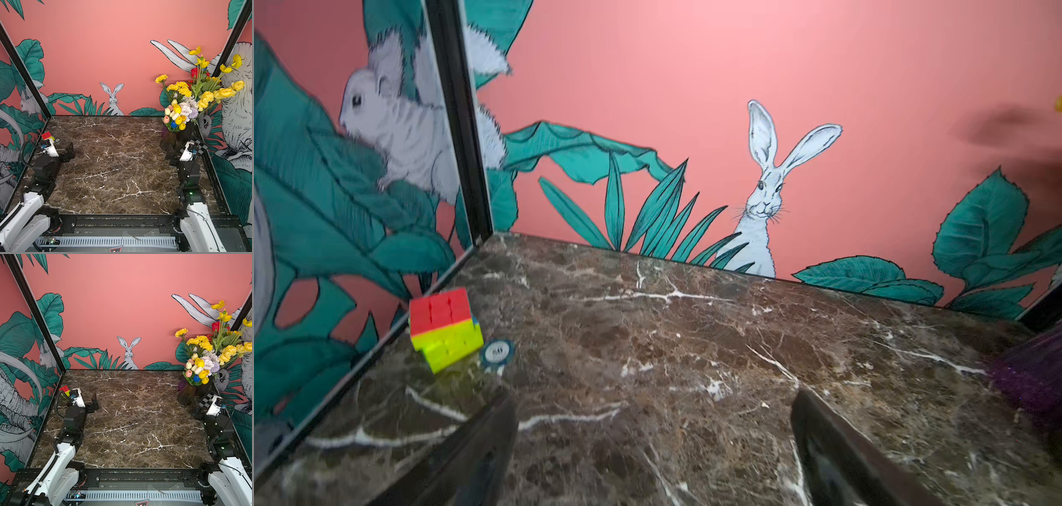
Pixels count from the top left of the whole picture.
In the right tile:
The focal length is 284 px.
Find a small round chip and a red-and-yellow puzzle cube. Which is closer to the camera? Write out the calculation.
Small round chip: pixel (496, 350), depth ≈ 34.9 cm
Red-and-yellow puzzle cube: pixel (444, 328), depth ≈ 30.2 cm
Compare the depths: 30.2 < 34.9
Closer: red-and-yellow puzzle cube
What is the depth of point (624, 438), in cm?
29.7
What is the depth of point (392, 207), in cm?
37.1
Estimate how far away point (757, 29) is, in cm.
40.8
